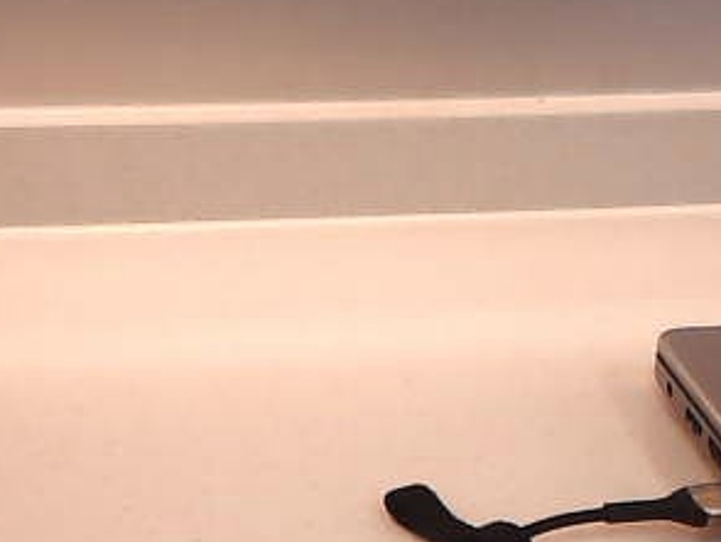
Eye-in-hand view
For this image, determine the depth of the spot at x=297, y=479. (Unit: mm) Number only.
332
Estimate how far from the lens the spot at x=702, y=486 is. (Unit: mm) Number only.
304
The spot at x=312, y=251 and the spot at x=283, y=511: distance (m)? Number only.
0.192
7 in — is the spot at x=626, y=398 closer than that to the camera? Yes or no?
no
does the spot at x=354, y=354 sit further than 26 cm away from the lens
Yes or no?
yes
